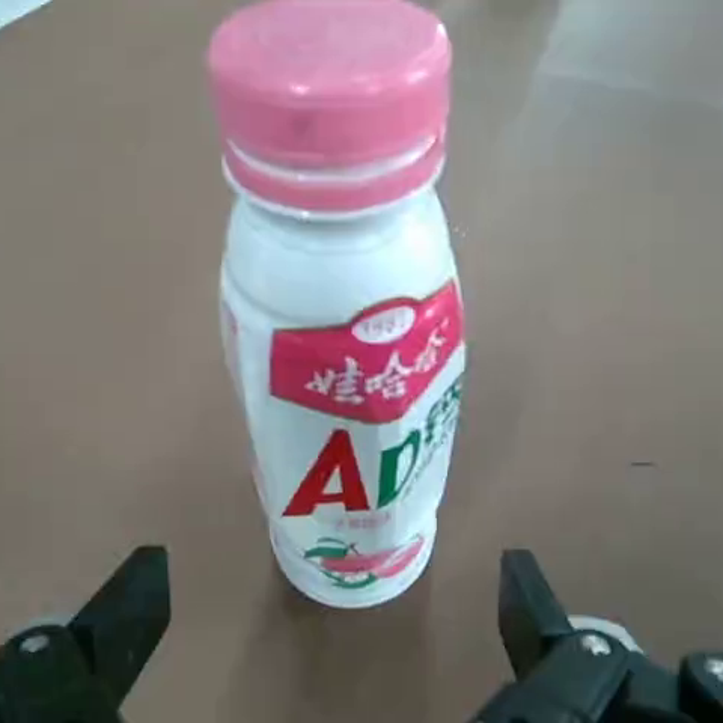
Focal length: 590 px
1. Find: distance between gripper tips and the pink cap at <324, 83>. Measure in inches. Just the number.
4.6
2. Which way should you move, and how far in each direction, so you point directly at the pink-red label at <363, 369>? Measure in inches.
right 0.3; up 2.2
3. Q: in the end effector's frame, how should the end effector translate to align with the bottle at <344, 342>? Measure in inches.
right 0.2; up 2.4
